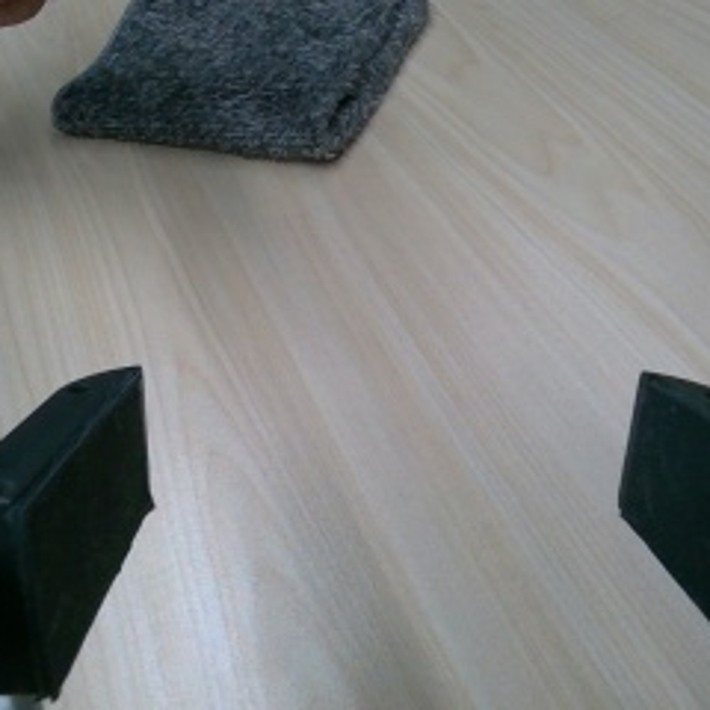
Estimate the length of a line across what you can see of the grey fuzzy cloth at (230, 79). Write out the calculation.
Physical size ~ 16.1 cm
Edges: (75, 79), (391, 79)
Apparent size = 391 - 75 = 316 px
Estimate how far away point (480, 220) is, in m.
0.26
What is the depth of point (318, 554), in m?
0.19
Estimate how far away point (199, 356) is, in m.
0.24
